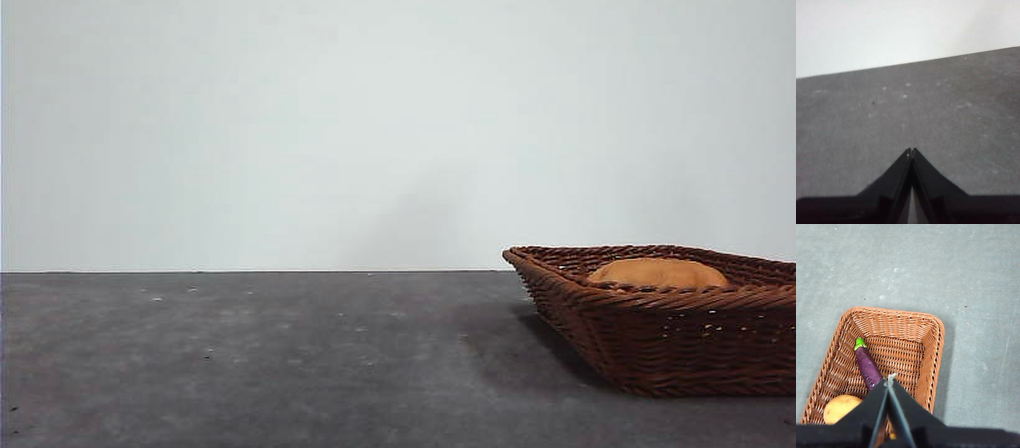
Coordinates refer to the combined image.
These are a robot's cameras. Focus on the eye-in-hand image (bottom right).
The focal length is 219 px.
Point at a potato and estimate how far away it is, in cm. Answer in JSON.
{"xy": [841, 407], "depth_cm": 33.2}
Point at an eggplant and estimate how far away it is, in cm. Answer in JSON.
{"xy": [867, 365], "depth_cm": 37.9}
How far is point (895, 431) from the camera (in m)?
0.100
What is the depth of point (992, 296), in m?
0.464
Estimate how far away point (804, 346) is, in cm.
47.0
